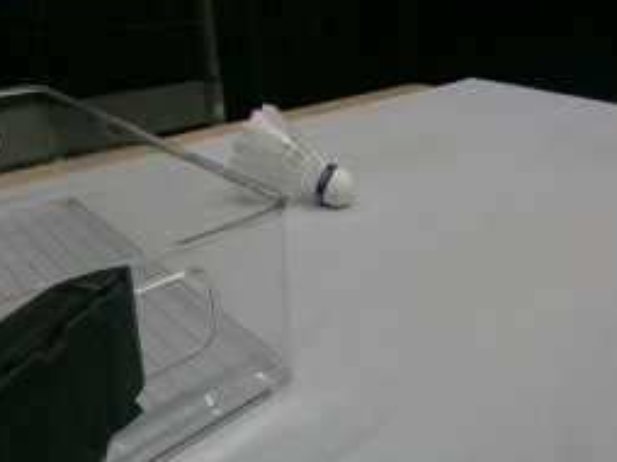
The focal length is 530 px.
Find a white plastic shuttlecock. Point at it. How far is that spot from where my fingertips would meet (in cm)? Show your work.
Where the fingertips would meet: at (395, 305), depth ≈ 11.4 cm
White plastic shuttlecock: at (275, 159), depth ≈ 34.9 cm
Forward = object depth − fingertip depth = 34.9 − 11.4 = 23.5 cm
Right of the fingertips ≈ -5.9 cm
Down from the fingertips ≈ -8.1 cm
Distance = √(forward² + right² + down²) = √(23.5² + (-5.9)² + (-8.1)²) = 25.5 cm
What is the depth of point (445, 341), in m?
0.24
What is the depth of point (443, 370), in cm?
22.2
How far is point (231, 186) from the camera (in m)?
0.19
